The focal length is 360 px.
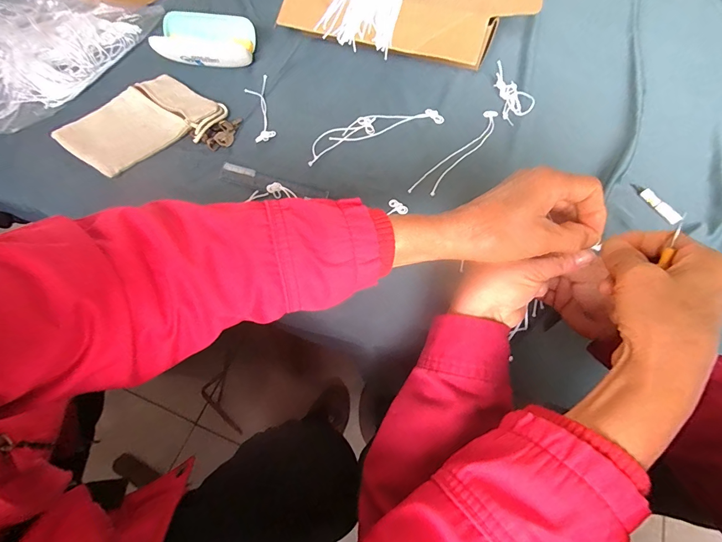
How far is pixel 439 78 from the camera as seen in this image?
60.3 cm

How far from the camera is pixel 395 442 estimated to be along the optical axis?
0.976 feet

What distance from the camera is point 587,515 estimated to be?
186 mm

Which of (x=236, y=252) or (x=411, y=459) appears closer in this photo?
(x=236, y=252)

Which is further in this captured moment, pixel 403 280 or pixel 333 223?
pixel 403 280

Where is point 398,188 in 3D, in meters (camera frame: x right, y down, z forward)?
(0.051, -0.114, 0.490)

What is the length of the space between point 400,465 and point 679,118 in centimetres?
72.4

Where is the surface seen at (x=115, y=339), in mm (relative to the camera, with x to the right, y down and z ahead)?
(-152, 43, 222)

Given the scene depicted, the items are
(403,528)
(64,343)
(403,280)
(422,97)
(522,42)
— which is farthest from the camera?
(522,42)

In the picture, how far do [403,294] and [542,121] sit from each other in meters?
0.388

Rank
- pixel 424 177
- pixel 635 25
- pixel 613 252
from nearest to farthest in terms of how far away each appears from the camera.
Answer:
pixel 613 252, pixel 424 177, pixel 635 25

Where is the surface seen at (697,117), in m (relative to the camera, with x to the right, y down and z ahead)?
(0.571, -0.260, 0.606)

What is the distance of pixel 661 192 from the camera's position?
532mm

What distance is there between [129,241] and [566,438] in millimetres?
296

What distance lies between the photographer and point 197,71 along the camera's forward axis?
603mm

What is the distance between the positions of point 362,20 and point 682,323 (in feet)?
1.838

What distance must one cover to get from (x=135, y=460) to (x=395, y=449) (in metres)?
0.754

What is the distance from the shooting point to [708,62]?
673 mm

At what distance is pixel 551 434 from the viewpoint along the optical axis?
21.6cm

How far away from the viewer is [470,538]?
0.197 metres

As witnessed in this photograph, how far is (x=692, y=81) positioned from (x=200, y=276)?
891mm

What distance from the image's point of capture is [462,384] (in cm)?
28.6

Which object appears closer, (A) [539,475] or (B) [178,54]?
(A) [539,475]
